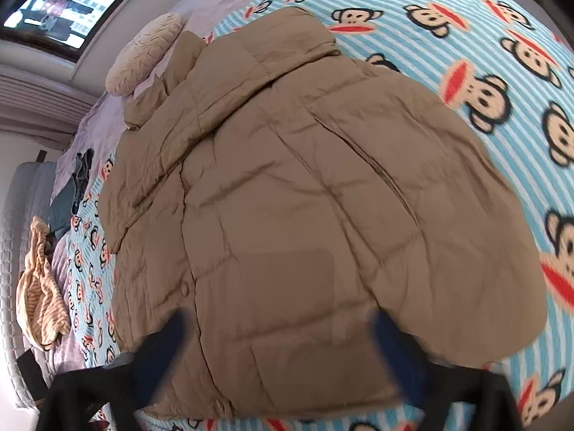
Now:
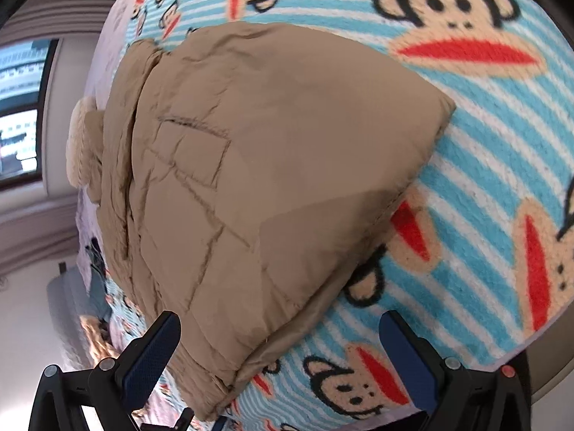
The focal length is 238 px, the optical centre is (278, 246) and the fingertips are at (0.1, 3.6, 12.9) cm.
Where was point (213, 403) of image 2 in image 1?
[184, 413]
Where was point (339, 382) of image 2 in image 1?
out of view
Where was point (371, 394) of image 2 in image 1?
out of view
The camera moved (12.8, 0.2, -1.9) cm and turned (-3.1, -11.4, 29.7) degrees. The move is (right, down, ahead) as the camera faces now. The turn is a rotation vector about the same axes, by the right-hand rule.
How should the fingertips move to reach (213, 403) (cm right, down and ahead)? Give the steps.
Same point in image 1: (184, 413)
Lens distortion: too large to triangulate
Estimated depth ≈ 24.6 cm
Right of the camera ≈ -8.4 cm
Down from the camera ≈ 20.0 cm
From the fingertips = (right, down, depth) - fingertips = (-8.4, 20.0, 24.6) - (0.1, 3.6, 12.9) = (-8.5, 16.4, 11.7) cm
Between the fingers? no
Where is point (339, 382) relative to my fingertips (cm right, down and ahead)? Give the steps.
Same point in image 1: out of view, so can't triangulate
Estimated depth ≈ 13.1 cm
Right of the camera ≈ 3.9 cm
Down from the camera ≈ 8.8 cm
From the fingertips = (right, down, depth) - fingertips = (3.9, 8.8, 13.1) - (0.1, 3.6, 12.9) = (3.8, 5.2, 0.2) cm
Between the fingers? no
